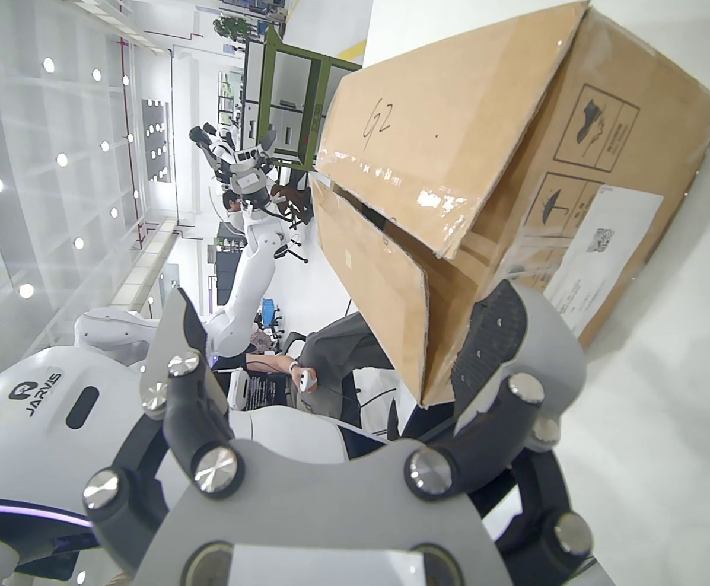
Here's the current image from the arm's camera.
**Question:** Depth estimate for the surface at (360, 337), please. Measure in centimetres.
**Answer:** Approximately 103.1 cm.

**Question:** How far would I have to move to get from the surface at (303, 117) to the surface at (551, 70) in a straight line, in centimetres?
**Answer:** About 182.7 cm, straight-line.

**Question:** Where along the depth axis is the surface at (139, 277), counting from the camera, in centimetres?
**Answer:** It's about 526.8 cm away.

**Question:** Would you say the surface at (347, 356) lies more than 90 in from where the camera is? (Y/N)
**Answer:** N.

